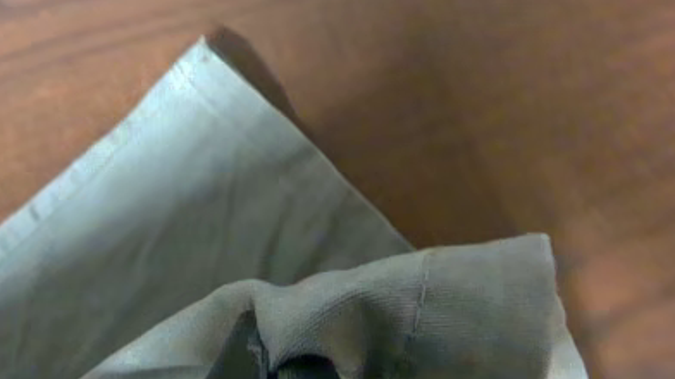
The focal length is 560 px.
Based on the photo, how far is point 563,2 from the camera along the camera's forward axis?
248 mm

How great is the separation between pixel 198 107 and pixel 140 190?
0.159 ft

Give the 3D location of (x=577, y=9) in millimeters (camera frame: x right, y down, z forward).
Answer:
(102, -78, 247)

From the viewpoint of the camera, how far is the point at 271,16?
262mm

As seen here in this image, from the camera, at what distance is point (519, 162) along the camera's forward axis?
241mm

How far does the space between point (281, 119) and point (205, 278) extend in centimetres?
8.0

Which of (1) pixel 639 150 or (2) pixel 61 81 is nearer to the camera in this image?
(1) pixel 639 150

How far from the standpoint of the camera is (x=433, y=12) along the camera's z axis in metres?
0.25

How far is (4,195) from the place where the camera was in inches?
10.50

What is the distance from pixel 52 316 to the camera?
0.26 meters

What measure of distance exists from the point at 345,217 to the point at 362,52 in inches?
2.98

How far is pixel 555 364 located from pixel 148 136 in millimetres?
199

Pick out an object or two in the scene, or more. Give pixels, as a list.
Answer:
- hem (417, 307)

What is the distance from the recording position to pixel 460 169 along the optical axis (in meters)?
0.24

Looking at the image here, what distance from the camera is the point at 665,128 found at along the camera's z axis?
0.24m

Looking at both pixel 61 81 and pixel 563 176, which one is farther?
pixel 61 81

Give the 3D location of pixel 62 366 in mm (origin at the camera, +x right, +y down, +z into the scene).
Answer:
(-128, 82, 253)
